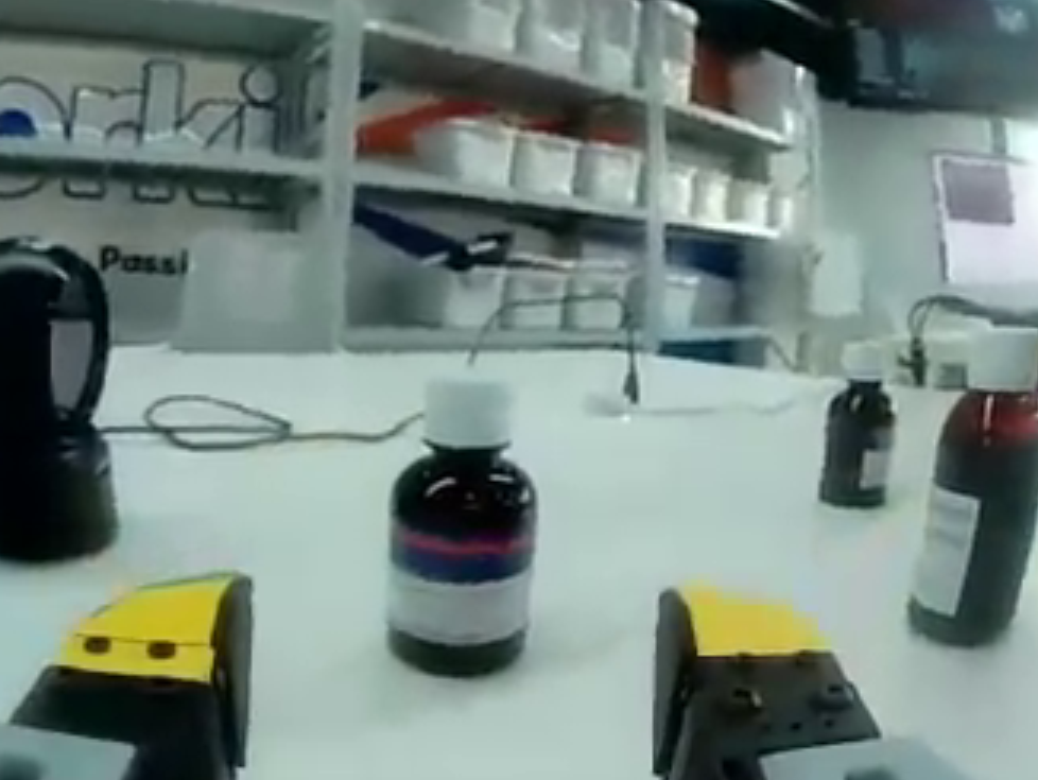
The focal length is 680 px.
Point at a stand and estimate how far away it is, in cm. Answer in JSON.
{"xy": [23, 405], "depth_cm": 23.7}
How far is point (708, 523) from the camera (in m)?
0.334
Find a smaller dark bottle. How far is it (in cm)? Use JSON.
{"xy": [854, 437], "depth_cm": 33.8}
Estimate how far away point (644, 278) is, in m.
2.834
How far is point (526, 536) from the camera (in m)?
0.196
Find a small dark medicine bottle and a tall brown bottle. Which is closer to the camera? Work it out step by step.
Small dark medicine bottle: pixel (460, 552), depth: about 19.0 cm
Tall brown bottle: pixel (975, 491), depth: about 16.9 cm
Depths: 16.9 < 19.0
Closer to the camera: tall brown bottle
